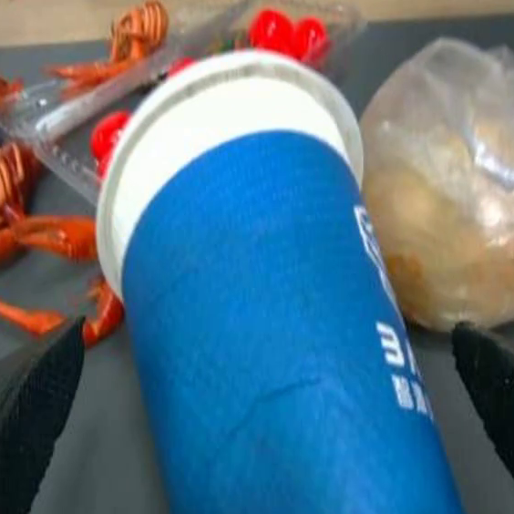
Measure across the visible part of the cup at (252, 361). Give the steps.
True size ~ 6.4 cm
Opposite edges: (143, 392), (400, 320)
Size in the image = sqrt((400 - 143)**2 + (392 - 320)**2) = 267 px
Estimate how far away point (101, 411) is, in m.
0.17
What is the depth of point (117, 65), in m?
0.33
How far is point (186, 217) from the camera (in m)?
0.11
